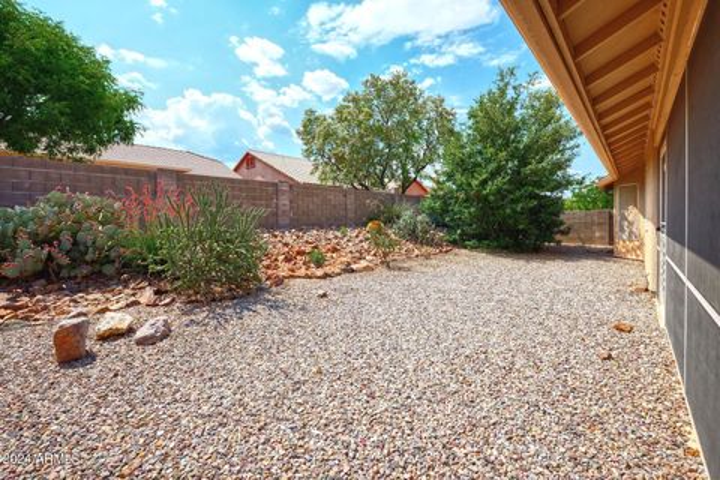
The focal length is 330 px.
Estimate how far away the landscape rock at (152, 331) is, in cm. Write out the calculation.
Edges: (134, 339), (170, 323)
Actual span ≈ 35.4 cm
Span in pixels = √((170 - 134)² + (339 - 323)²) = 39 px
Distance from the camera = focal length · actual span / span in pixels = 330 · 35.4 / 39 = 299.5 cm
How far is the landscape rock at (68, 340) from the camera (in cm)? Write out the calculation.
Edges: (70, 318), (70, 362)
Actual span ≈ 33.7 cm
Span in pixels = 362 - 318 = 44 px
Distance from the camera = focal length · actual span / span in pixels = 330 · 33.7 / 44 = 252.8 cm
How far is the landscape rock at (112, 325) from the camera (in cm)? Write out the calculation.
Edges: (95, 328), (134, 319)
Actual span ≈ 36.0 cm
Span in pixels = √((134 - 95)² + (328 - 319)²) = 40 px
Distance from the camera = focal length · actual span / span in pixels = 330 · 36.0 / 40 = 297.0 cm
